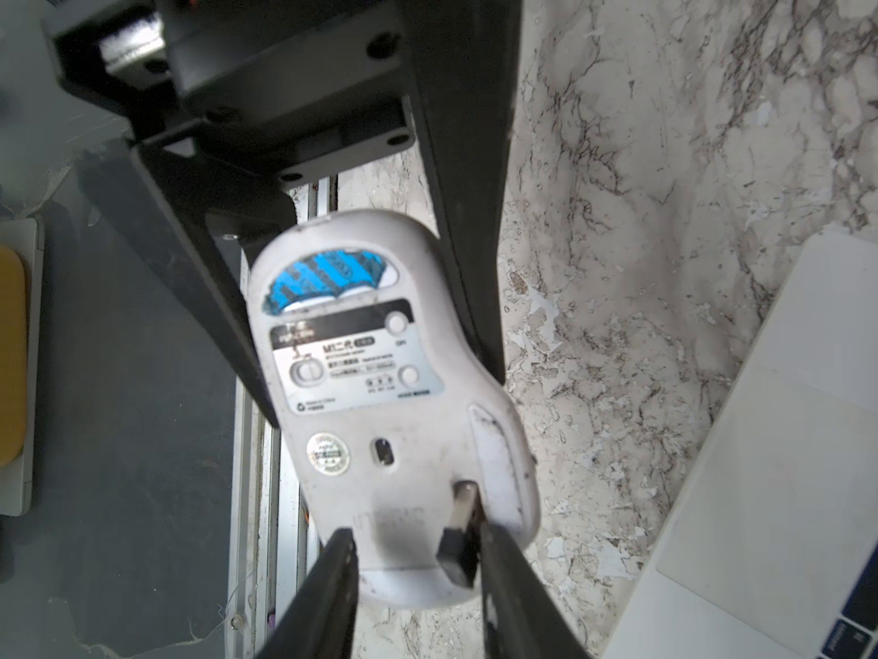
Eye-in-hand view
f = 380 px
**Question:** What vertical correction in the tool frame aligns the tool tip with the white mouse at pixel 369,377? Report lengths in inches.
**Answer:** 1.5 inches up

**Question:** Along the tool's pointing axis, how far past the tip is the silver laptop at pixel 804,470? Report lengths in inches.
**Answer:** 4.3 inches

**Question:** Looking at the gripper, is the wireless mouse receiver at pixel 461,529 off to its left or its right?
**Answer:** right

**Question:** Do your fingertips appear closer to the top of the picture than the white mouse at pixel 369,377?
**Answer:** no

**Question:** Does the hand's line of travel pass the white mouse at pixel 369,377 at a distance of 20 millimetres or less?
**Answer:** no

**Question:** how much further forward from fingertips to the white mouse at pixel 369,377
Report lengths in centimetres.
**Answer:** 1.6 centimetres

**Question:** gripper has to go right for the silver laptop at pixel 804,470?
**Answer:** yes

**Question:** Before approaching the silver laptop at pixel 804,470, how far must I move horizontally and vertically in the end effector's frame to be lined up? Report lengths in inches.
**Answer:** 9.2 inches right, 3.1 inches down

